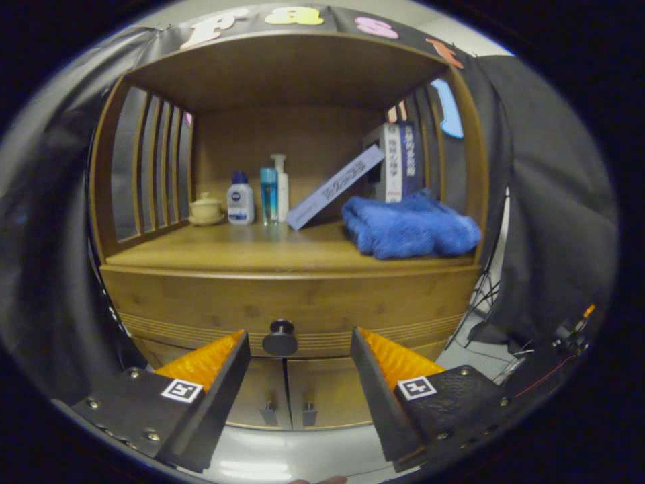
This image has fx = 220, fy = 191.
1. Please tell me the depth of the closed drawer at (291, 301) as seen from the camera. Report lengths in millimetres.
232 mm.
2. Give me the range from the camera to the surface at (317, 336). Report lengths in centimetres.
25.0 cm.
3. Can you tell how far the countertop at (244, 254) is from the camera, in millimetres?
270 mm.
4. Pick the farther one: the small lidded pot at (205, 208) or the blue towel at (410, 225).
The small lidded pot.
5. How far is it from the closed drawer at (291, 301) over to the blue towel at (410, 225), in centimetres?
16.8 cm.
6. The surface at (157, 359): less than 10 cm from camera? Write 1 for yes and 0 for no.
0
